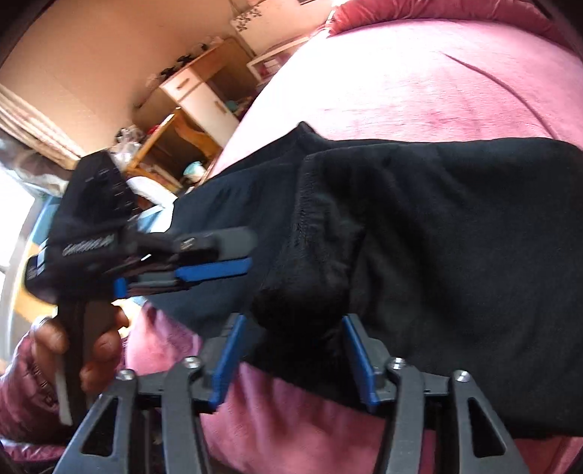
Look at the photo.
Operator: Identify the one closer to the camera: the bunched hem at column 305, row 295 or the spot at column 398, row 442.
Robot: the spot at column 398, row 442
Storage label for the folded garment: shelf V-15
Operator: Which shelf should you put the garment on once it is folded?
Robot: Shelf V-15
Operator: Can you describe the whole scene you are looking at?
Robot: A black garment is spread over a pink bed cover, with part of it raised and bunched near your jaws. On the left, a hand holds a black device with blue parts. A desk, a chair and some clutter are blurred in the background.
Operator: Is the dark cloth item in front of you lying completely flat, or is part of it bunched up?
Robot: Part of it is bunched up near your jaws, while the rest is spread out.
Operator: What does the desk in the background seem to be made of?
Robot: It seems to be made of wood, with a pale front panel.
